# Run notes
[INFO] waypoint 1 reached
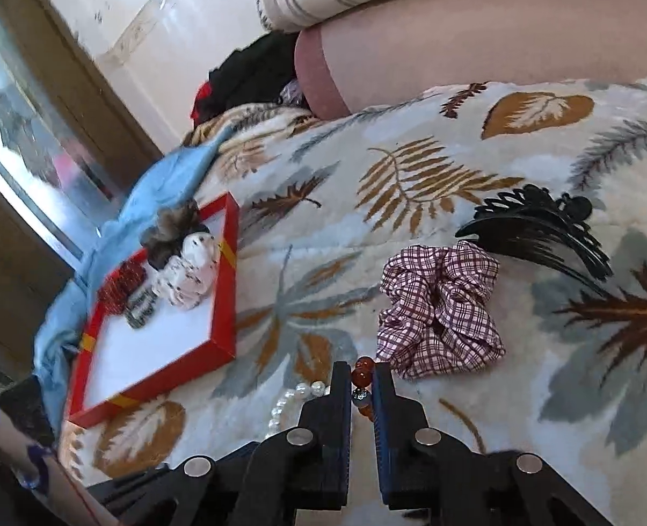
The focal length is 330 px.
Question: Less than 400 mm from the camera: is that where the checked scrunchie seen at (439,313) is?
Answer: Yes.

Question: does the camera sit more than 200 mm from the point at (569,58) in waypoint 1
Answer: Yes.

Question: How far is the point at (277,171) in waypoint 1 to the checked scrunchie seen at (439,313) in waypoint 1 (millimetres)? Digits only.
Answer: 359

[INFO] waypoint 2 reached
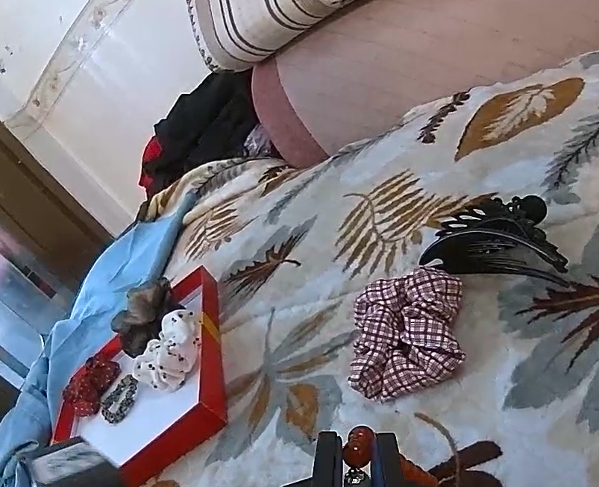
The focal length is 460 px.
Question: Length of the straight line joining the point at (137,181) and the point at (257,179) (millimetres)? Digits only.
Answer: 755

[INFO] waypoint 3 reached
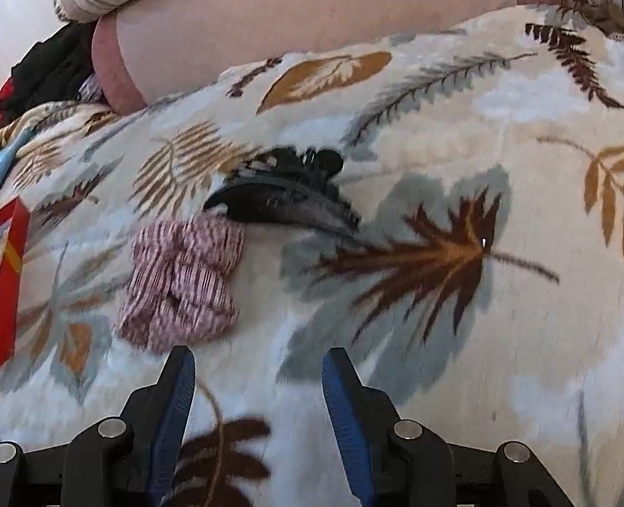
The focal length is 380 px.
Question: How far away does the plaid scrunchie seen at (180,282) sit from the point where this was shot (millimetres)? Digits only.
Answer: 193

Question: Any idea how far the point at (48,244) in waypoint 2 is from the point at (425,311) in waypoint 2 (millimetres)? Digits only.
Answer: 1338

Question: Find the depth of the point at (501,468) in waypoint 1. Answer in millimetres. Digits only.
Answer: 61

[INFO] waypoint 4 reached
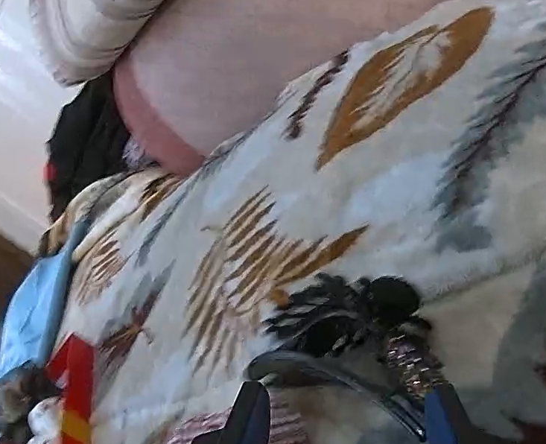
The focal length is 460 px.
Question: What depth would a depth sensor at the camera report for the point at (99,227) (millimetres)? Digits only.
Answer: 674

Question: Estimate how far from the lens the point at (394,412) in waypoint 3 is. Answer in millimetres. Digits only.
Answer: 87

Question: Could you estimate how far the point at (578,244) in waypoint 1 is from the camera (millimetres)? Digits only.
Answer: 147

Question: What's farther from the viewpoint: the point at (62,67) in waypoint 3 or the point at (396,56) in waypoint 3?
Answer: point at (62,67) in waypoint 3

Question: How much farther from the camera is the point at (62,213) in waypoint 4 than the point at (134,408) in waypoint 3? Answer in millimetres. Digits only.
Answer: 789

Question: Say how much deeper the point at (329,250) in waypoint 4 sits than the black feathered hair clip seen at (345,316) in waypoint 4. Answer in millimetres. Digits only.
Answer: 73

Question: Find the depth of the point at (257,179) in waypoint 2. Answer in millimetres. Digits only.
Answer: 767

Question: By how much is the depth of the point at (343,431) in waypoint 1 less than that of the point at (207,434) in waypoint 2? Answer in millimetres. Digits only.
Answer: 256

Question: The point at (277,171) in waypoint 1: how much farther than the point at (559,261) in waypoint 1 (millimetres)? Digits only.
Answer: 295

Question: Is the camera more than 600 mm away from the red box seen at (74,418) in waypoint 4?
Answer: No.

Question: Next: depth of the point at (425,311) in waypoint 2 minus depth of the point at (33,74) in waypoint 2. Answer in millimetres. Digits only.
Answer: -925

